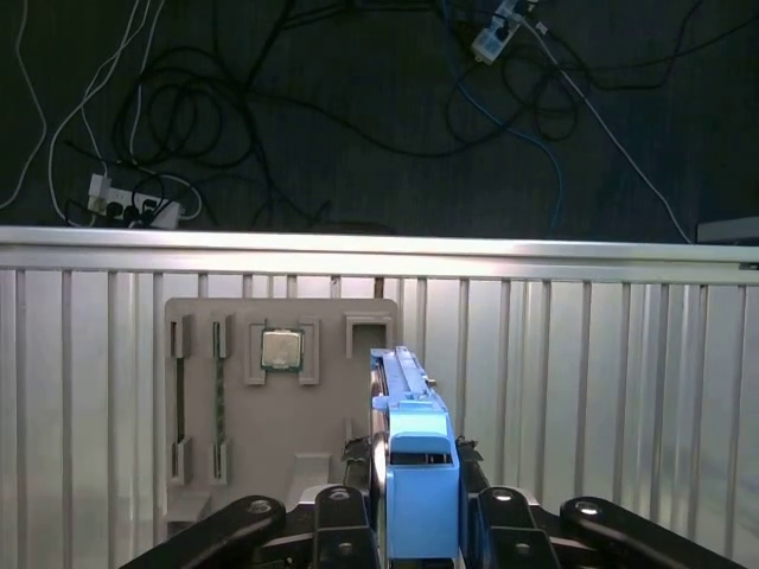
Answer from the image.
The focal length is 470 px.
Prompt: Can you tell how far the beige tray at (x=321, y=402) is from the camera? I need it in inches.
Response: 16.7 in.

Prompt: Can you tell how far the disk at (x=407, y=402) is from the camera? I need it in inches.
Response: 6.0 in.

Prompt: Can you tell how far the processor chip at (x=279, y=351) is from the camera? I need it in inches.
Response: 16.1 in.

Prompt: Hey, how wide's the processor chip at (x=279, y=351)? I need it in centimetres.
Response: 3.5 cm.

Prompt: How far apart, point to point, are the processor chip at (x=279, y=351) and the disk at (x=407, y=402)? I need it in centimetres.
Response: 27.5 cm.

